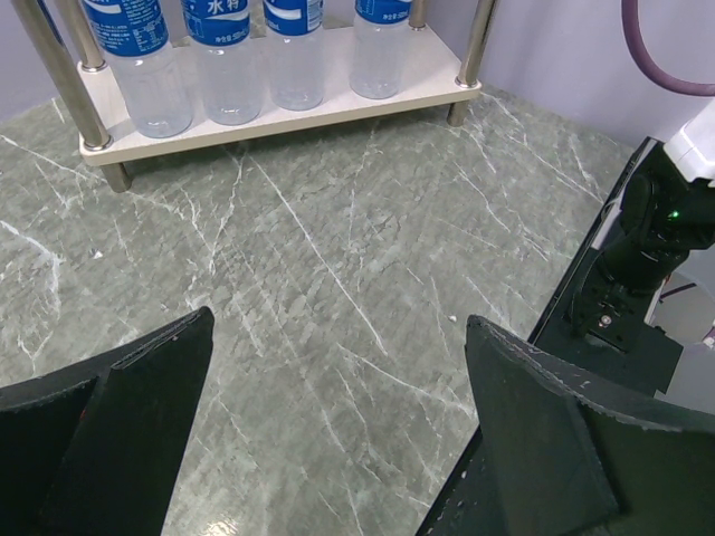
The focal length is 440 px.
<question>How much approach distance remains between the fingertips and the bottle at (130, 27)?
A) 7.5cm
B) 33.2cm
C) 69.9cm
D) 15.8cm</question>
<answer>B) 33.2cm</answer>
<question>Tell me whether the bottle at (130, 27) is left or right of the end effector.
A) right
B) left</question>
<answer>B) left</answer>
